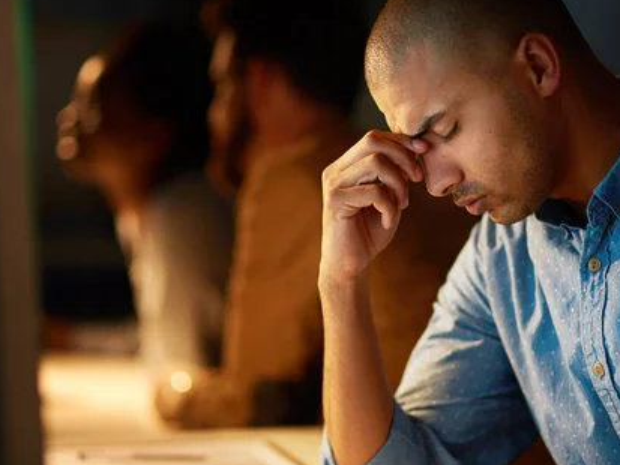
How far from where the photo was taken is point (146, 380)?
3.18 m

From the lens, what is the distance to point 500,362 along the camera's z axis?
1453 mm

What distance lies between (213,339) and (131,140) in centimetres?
60

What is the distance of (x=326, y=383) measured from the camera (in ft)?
4.61

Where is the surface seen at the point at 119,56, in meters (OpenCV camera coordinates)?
(-0.51, -0.47, 3.18)

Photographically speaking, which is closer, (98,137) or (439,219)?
(439,219)

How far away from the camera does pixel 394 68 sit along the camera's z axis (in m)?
1.25

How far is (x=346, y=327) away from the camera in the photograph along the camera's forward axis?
1.37 meters

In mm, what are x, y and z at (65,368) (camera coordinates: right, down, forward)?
(-720, 400, 3479)

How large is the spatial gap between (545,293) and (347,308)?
228 millimetres

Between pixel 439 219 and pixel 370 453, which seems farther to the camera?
pixel 439 219

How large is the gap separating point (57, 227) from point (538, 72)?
4002 millimetres

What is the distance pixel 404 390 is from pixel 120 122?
6.26 ft

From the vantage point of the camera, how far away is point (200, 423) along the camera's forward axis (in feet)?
7.96

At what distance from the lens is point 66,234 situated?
503 cm

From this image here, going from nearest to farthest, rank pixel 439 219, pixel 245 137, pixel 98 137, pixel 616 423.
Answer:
pixel 616 423 → pixel 439 219 → pixel 245 137 → pixel 98 137

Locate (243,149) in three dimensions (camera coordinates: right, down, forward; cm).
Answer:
(-16, -20, 278)

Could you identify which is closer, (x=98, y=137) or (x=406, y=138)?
(x=406, y=138)

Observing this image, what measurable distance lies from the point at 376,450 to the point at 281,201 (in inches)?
39.0

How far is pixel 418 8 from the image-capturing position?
1245mm

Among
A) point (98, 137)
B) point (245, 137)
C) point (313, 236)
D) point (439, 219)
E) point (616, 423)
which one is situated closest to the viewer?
point (616, 423)

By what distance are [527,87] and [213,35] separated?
1725 mm

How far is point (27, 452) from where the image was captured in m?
0.80
